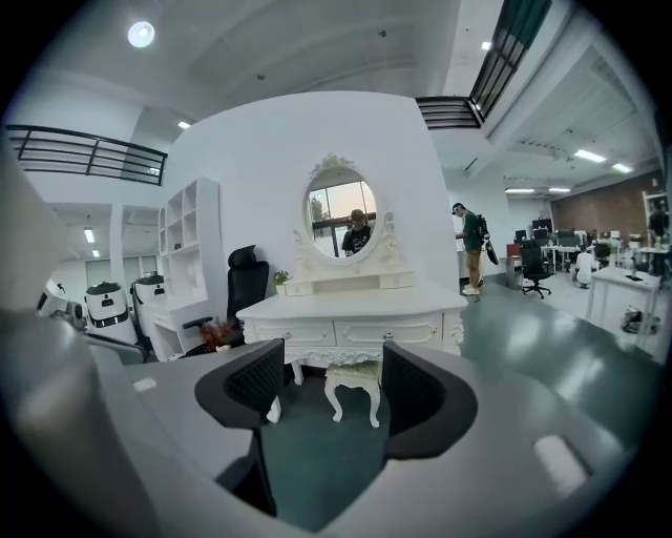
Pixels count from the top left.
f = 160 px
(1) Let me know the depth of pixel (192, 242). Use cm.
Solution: 117.5
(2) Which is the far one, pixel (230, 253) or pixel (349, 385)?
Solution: pixel (230, 253)
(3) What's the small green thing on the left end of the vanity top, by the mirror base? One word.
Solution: Plant
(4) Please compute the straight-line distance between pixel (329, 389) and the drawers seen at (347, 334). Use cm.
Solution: 39.6
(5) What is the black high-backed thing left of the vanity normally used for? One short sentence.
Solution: It's used for sitting on, usually at a desk.
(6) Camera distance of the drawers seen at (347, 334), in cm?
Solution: 57.7
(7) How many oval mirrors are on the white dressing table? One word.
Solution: One
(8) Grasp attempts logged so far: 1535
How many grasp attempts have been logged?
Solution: 1535 grasp attempts
